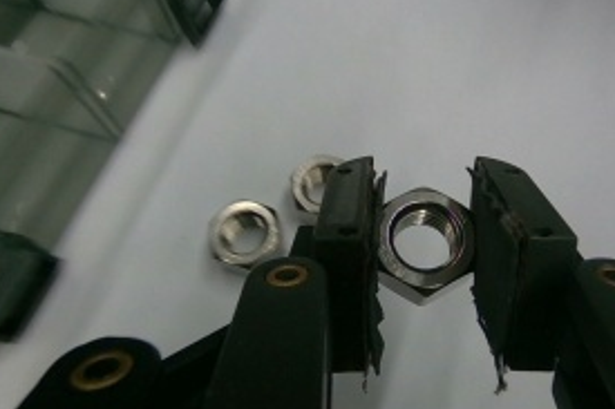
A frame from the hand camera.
Edge to edge, how wide is the nut seen at [247, 217]? Give it in centimeters. -> The width across the nut seen at [247, 217] works out to 2.0 cm.
